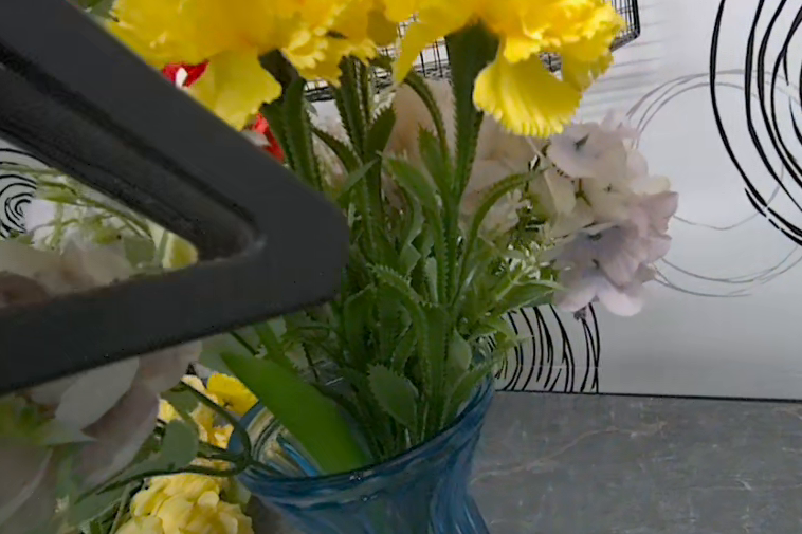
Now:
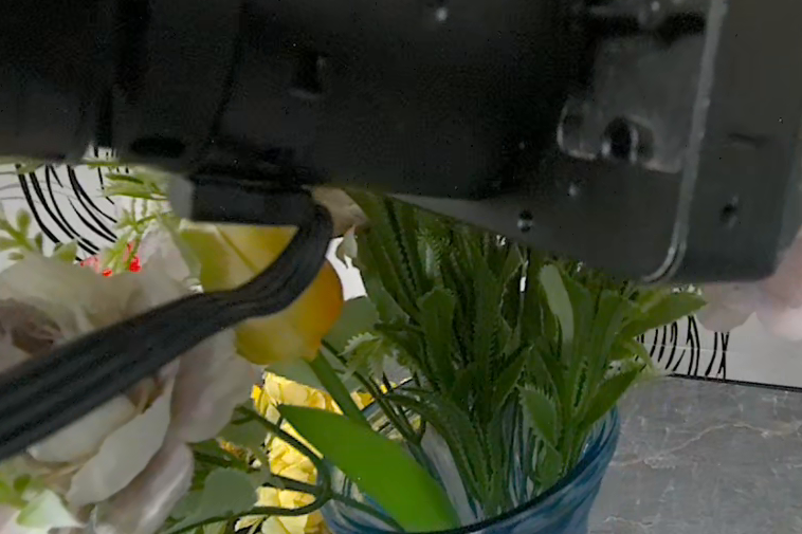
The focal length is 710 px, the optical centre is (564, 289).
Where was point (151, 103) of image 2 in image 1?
moved
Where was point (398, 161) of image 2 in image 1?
moved
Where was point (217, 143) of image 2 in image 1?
moved
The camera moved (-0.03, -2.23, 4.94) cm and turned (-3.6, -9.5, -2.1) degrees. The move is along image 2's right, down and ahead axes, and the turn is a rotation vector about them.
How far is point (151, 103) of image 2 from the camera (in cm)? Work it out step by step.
In image 1: it moved, so can't triangulate
Depth ≈ 7.9 cm
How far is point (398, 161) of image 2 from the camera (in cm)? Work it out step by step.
In image 1: it moved, so can't triangulate
Depth ≈ 10.0 cm
